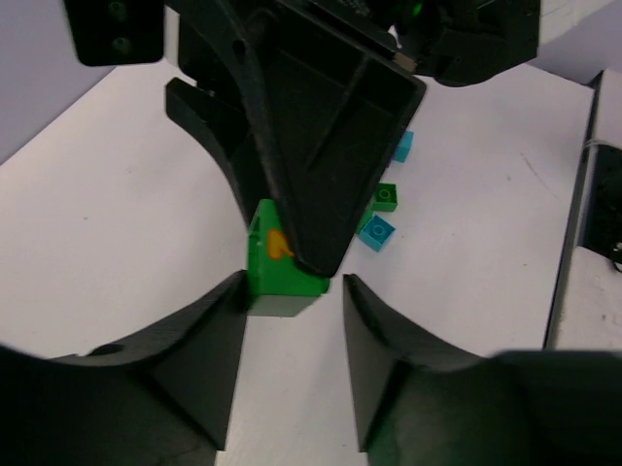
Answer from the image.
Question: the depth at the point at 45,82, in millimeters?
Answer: 494 mm

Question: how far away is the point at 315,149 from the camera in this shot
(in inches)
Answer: 4.7 in

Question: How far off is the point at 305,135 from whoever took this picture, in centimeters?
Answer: 12.2 cm

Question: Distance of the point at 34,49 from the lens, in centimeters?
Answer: 46.4 cm

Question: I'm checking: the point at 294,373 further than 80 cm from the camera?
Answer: No

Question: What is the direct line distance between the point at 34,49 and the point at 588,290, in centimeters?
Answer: 74.7 cm

